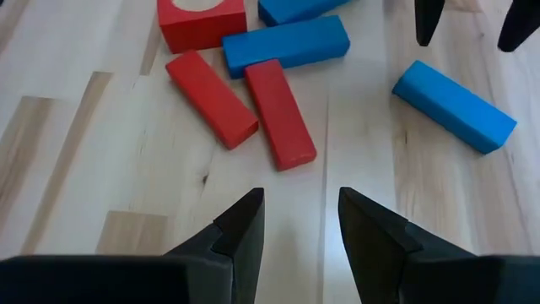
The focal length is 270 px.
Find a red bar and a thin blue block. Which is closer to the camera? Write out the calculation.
Red bar: pixel (291, 143), depth ≈ 16.9 cm
Thin blue block: pixel (280, 12), depth ≈ 20.7 cm
Comparison: 16.9 < 20.7
Answer: red bar
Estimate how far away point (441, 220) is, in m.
0.17
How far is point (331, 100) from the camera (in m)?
0.20
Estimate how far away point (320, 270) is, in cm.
15.5
